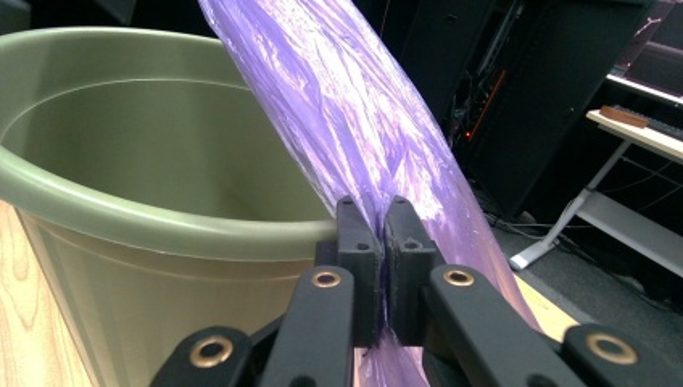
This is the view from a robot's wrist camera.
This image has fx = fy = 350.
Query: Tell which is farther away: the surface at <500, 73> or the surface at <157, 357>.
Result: The surface at <500, 73>.
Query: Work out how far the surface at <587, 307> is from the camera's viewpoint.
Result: Approx. 1507 mm.
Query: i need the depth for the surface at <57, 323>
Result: Approx. 252 mm.
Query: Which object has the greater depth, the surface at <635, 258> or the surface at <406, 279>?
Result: The surface at <635, 258>.
